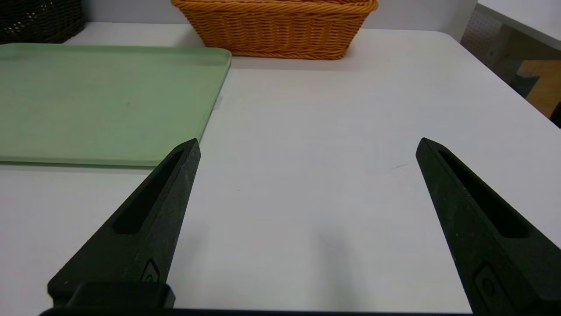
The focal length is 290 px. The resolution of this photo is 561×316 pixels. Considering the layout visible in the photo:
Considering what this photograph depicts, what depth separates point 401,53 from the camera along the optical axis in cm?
48.1

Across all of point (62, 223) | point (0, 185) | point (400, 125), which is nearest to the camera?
point (62, 223)

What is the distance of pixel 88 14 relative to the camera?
0.579 metres

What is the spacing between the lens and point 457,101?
0.367m

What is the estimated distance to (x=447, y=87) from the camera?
1.297ft

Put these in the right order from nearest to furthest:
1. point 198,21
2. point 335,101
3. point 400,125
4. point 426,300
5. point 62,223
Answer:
point 426,300 < point 62,223 < point 400,125 < point 335,101 < point 198,21

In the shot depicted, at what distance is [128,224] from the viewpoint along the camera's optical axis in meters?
0.079

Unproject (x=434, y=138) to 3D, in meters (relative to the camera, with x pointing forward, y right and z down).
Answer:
(0.309, 0.166, -0.024)

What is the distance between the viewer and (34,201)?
0.775 ft

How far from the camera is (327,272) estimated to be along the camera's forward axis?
19.5cm

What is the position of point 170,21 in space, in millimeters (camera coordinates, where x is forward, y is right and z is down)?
(583, -231, -285)

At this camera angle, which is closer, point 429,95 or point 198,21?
point 429,95

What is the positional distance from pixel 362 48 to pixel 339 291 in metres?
0.428

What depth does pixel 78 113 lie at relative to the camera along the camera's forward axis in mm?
328

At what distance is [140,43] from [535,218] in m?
0.585

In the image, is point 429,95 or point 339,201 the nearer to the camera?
point 339,201

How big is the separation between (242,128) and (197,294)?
0.180 m

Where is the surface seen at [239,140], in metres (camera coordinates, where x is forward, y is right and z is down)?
(0.301, -0.046, -0.021)

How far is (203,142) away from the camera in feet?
0.972

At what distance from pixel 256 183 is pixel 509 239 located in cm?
20.2

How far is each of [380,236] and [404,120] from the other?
17.0 cm

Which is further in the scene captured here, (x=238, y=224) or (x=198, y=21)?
(x=198, y=21)
